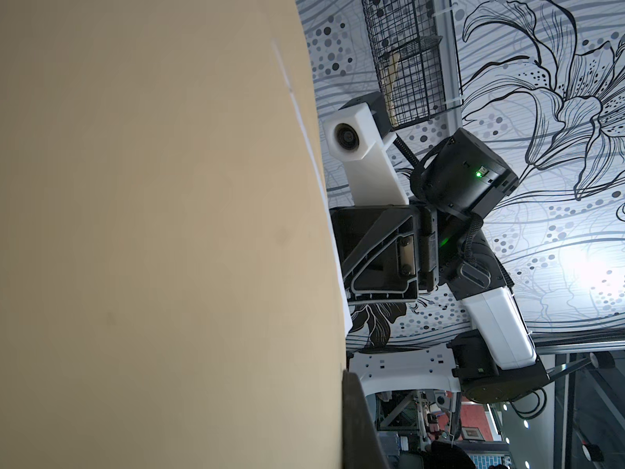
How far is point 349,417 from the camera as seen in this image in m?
0.069

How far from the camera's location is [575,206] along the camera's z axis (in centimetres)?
57.0

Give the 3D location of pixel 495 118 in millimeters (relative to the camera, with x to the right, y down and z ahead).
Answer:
(411, -244, 556)

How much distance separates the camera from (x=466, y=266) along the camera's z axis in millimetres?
260

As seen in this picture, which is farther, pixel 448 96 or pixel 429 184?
pixel 448 96

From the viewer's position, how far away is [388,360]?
480mm

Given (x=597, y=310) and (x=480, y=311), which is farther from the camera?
(x=597, y=310)

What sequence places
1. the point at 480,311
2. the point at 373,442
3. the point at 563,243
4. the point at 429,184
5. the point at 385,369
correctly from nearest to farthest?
the point at 373,442 → the point at 429,184 → the point at 480,311 → the point at 385,369 → the point at 563,243

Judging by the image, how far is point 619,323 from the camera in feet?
2.079

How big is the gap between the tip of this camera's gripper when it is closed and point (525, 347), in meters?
0.381

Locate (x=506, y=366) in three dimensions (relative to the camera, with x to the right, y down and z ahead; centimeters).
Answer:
(28.5, 18.0, 36.0)

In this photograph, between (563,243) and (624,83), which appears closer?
(624,83)

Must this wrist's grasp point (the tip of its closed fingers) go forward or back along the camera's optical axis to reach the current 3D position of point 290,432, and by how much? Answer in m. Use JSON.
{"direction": "back", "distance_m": 0.035}

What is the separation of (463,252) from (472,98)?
0.467 metres

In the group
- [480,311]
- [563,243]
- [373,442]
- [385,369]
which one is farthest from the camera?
[563,243]

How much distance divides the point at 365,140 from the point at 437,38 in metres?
0.503

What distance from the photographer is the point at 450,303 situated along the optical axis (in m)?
0.773

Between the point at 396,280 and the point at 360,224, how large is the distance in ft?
0.162

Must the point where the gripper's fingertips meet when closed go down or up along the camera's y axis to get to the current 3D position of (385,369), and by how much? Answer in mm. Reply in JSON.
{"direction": "down", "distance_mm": 180}

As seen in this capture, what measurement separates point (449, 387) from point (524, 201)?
18.17 inches

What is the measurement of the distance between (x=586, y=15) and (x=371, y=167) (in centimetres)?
64.4

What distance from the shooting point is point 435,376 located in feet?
1.386

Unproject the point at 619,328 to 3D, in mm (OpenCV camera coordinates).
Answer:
(833, 238, 638)

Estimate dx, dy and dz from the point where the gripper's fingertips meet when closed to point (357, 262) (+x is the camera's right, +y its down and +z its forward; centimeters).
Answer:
(2.2, -3.3, 8.0)

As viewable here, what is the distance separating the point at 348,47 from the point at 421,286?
0.585 m

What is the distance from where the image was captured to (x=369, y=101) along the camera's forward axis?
0.599 ft

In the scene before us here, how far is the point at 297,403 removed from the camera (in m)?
0.063
